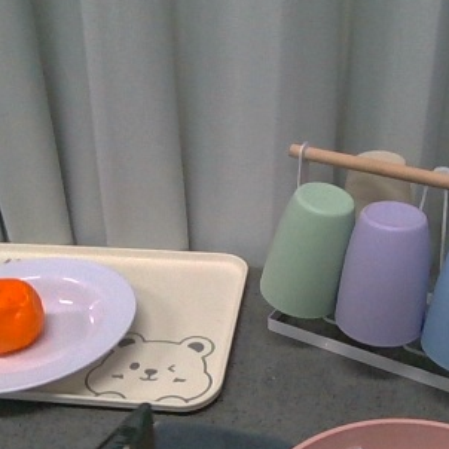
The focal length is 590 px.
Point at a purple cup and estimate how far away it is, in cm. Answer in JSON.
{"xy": [384, 284], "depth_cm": 47.5}
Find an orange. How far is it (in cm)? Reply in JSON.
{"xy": [0, 311], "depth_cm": 54.4}
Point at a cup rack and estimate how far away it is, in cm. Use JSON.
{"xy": [406, 360], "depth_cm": 53.9}
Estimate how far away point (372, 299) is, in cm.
48.5
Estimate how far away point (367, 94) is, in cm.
63.8
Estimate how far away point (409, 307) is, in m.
0.484
